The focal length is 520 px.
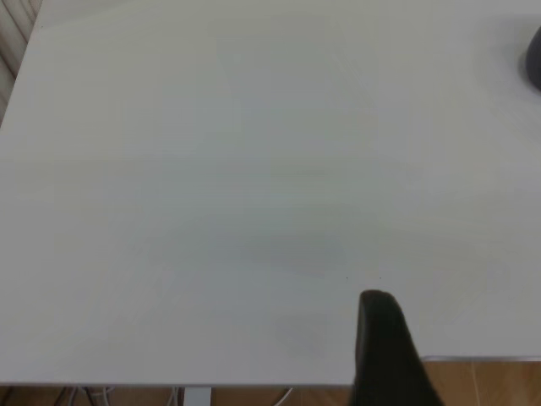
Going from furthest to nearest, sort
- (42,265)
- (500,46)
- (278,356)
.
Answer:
(500,46) > (42,265) > (278,356)

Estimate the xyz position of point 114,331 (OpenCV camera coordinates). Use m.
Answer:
(-0.148, 0.112, 0.479)

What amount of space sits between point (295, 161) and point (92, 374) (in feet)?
0.942

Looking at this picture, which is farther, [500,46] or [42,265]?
[500,46]

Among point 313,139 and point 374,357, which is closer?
point 374,357

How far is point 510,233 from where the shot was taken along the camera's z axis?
0.507m

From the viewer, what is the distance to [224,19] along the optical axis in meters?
0.668

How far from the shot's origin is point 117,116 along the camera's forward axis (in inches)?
23.59

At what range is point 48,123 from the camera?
599 millimetres

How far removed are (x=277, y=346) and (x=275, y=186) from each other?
0.551 feet

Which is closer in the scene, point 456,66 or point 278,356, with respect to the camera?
point 278,356

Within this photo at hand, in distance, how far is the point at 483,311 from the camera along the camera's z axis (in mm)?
471

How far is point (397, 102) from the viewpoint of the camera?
1.942 feet

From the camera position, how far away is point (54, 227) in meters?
0.533

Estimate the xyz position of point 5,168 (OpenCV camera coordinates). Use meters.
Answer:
(-0.296, -0.044, 0.571)

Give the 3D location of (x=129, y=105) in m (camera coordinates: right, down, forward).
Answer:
(-0.171, -0.121, 0.607)

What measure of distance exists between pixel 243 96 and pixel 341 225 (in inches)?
7.87

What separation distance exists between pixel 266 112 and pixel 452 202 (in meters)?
0.227

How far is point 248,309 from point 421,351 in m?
0.158

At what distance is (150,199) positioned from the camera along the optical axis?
1.788ft

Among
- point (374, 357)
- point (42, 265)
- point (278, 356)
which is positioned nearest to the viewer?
point (374, 357)

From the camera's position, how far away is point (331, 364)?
45.6cm

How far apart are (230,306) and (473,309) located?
22.2 centimetres
